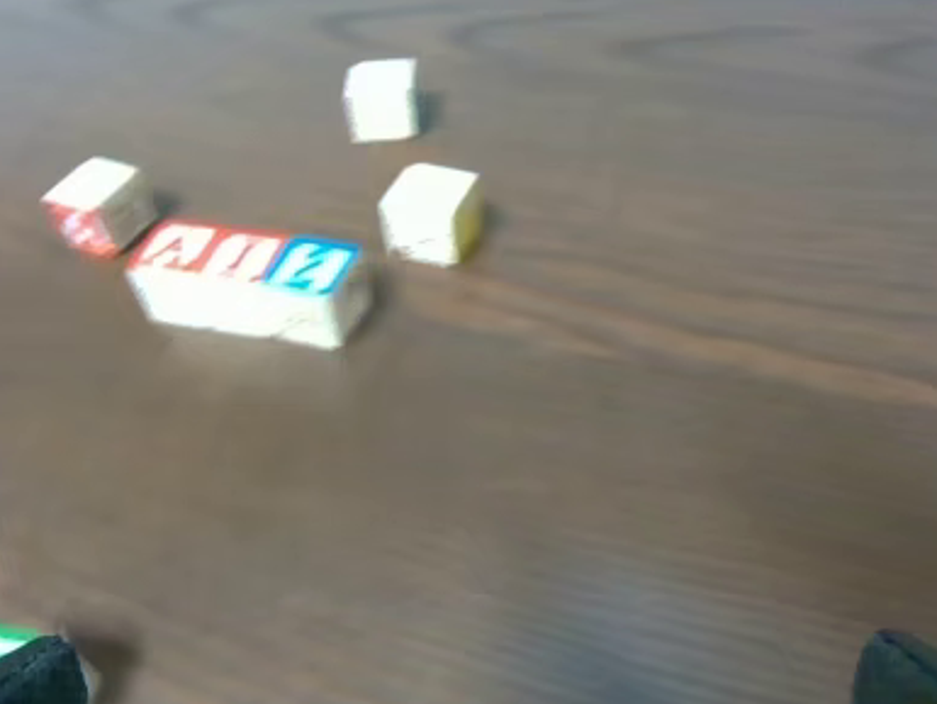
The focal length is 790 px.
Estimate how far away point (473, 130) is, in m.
0.417
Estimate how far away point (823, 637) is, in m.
0.232
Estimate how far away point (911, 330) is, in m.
0.305
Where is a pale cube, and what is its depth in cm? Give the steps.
Pixel: (429, 205)
Opposite edges: (380, 205), (480, 222)
Size in the image = √((480 − 380)² + (222 − 205)²) = 101 px
Actual size ≈ 4.5 cm
Depth = focal length × actual size / size in the image = 790 × 4.5 / 101 = 35.2 cm
